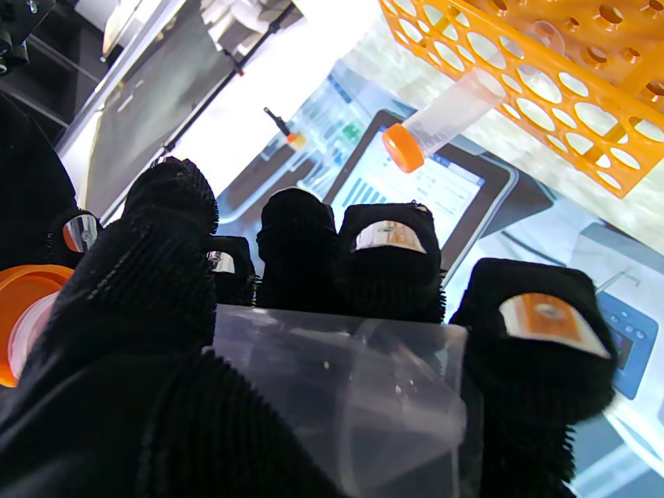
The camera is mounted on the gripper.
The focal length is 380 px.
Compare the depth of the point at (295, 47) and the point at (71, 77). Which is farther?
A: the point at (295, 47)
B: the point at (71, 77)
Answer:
B: the point at (71, 77)
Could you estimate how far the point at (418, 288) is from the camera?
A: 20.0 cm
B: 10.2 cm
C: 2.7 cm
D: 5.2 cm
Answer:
B: 10.2 cm
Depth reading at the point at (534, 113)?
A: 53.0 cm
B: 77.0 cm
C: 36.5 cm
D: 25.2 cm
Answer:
D: 25.2 cm
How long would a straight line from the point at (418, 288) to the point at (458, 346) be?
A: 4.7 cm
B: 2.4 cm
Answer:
B: 2.4 cm
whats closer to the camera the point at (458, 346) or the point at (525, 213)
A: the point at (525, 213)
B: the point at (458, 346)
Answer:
B: the point at (458, 346)
